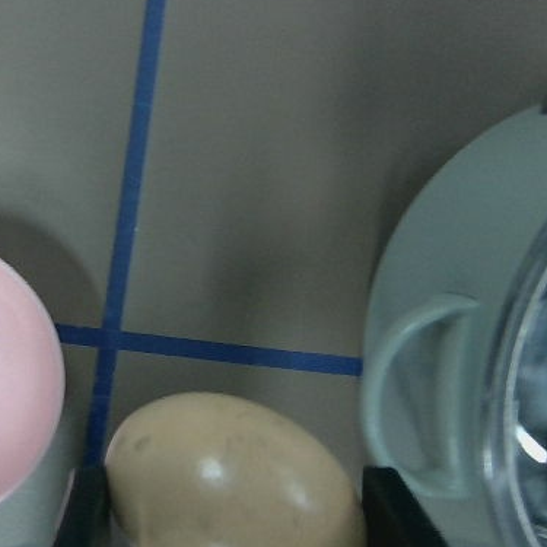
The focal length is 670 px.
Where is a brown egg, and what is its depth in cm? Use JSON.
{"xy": [232, 502], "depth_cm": 14.1}
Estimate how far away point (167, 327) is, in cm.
35.2
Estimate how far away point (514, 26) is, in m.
0.35
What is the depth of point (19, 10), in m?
0.33
